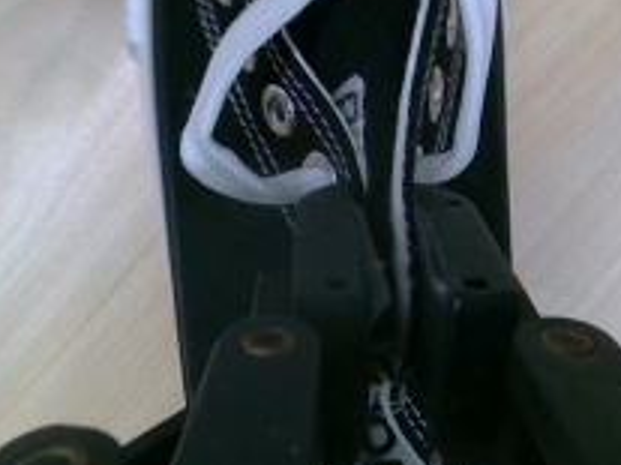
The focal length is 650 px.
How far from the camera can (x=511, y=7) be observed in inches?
7.08

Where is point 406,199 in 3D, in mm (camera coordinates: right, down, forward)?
(16, -5, 105)

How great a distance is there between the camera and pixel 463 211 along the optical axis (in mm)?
97

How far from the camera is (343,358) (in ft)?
0.266

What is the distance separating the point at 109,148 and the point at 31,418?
8.3cm

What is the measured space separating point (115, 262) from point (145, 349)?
27 millimetres

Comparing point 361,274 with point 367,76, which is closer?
point 361,274

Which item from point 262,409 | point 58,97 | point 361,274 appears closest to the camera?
point 262,409

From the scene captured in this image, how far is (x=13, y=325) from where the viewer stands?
187 millimetres

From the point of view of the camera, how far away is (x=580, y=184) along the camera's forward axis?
0.621 feet

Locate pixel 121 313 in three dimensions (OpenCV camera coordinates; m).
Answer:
(-0.054, 0.023, 0.188)

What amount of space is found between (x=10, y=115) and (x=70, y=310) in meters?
0.057

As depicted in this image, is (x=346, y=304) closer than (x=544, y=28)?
Yes

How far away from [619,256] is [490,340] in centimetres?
13.4

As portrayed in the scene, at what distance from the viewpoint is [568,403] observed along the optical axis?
0.207 feet

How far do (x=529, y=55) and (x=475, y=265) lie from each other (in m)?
0.121

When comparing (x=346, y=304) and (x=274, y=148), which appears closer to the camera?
(x=346, y=304)

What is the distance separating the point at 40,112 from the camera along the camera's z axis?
0.178 m

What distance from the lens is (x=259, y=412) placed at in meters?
0.063

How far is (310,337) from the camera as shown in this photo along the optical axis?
0.074 meters

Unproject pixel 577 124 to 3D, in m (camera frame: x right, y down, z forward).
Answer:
(0.078, -0.032, 0.186)

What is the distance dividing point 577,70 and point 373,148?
10.0 centimetres

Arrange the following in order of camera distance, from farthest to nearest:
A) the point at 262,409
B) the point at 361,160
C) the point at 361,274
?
the point at 361,160 → the point at 361,274 → the point at 262,409
